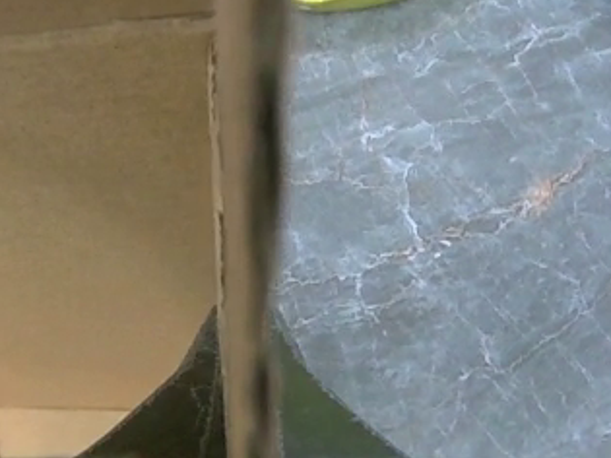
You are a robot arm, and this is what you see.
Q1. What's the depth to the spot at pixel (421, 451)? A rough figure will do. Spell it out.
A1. thirty-one centimetres

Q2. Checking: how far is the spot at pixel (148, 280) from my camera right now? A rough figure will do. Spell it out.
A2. nineteen centimetres

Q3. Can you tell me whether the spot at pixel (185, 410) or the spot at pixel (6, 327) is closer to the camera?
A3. the spot at pixel (185, 410)

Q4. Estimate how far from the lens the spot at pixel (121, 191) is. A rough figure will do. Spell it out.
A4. fifteen centimetres

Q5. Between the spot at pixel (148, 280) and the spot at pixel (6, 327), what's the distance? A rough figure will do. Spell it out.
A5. six centimetres

